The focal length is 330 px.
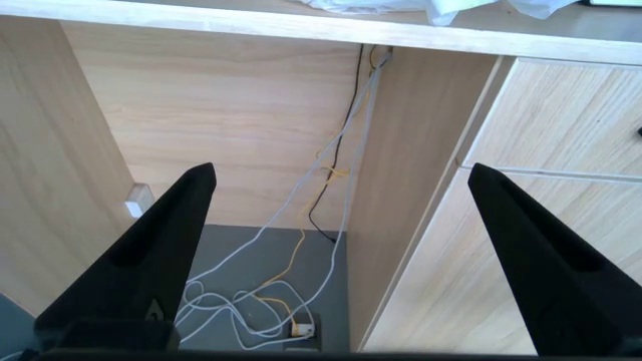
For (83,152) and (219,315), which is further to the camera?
(219,315)

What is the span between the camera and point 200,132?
37.40 inches

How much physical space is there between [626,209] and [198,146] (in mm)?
945

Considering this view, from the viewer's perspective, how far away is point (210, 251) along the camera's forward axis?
118.1cm

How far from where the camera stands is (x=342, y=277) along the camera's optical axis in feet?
3.717

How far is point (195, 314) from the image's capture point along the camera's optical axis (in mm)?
1051

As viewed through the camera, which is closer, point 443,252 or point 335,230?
point 443,252

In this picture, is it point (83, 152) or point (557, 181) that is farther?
point (83, 152)

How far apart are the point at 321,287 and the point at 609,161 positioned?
35.32 inches

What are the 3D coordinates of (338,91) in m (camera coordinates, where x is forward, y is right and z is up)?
(0.840, 0.043, 0.244)

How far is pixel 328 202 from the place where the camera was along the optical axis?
113.3 cm

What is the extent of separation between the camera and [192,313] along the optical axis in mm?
1053

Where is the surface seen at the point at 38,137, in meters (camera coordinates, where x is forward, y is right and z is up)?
(0.706, -0.598, 0.110)

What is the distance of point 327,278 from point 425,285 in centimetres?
60.8

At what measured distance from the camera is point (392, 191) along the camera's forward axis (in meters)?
0.649

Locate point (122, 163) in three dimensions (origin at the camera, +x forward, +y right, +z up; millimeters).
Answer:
(1019, -604, 77)

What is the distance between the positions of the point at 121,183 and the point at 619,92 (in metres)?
1.132

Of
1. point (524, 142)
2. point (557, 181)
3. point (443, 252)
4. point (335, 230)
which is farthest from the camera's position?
point (335, 230)

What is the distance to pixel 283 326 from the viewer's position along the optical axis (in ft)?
3.393

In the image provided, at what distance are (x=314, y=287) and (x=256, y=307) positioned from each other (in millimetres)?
195

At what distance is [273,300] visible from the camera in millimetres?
1081

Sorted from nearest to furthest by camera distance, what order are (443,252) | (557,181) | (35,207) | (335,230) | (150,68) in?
(557,181) → (443,252) → (35,207) → (150,68) → (335,230)

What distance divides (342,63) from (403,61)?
20.3cm
